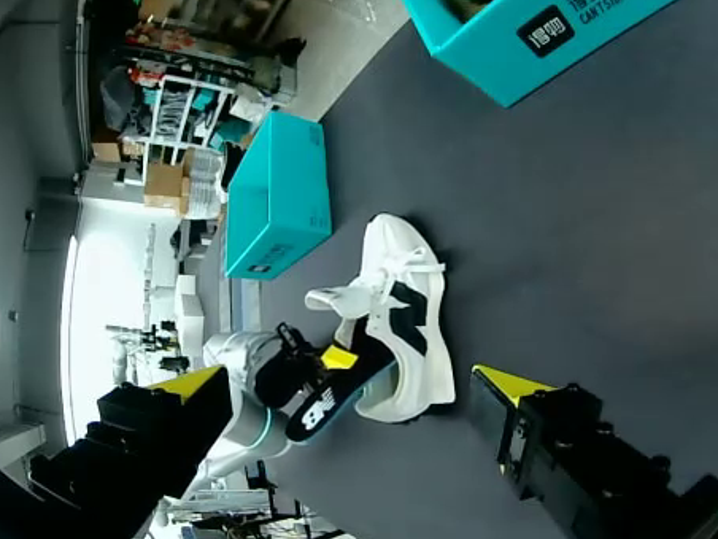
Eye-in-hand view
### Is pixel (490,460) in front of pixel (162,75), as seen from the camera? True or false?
True.

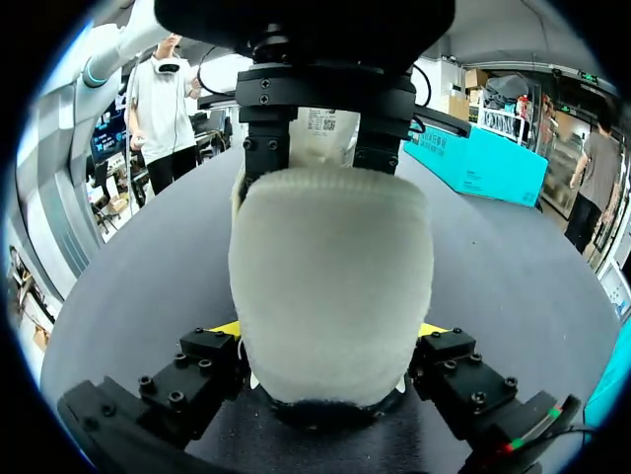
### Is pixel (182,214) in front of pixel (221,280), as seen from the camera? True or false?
False.

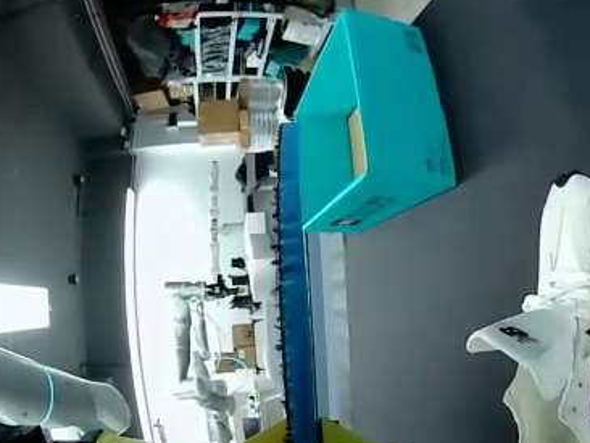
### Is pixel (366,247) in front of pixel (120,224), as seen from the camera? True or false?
True.

